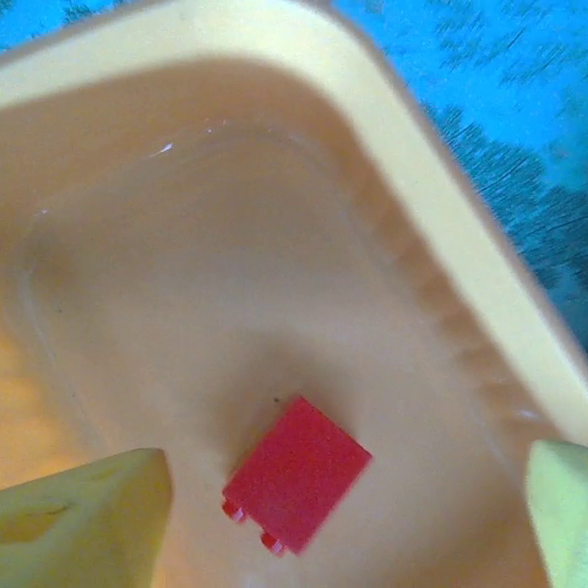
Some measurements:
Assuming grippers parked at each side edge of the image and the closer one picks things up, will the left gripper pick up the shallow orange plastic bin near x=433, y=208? no
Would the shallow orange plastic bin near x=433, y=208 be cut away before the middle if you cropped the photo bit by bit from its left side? no
